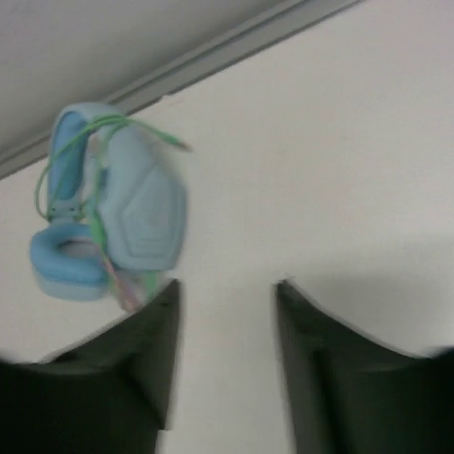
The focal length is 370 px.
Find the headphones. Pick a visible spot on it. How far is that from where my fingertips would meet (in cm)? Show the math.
Where the fingertips would meet: at (228, 288), depth ≈ 14.9 cm
Headphones: at (135, 207), depth ≈ 35.4 cm
Ahead = object depth - fingertip depth = 35.4 - 14.9 = 20.5 cm
Right of the fingertips ≈ -9.1 cm
Down from the fingertips ≈ -4.4 cm
Distance = sqrt(ahead^2 + right^2 + down^2) = sqrt(20.5^2 + (-9.1)^2 + (-4.4)^2) = 22.9 cm
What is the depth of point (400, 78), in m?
0.315
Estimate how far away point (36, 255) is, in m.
0.368
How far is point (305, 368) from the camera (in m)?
0.083
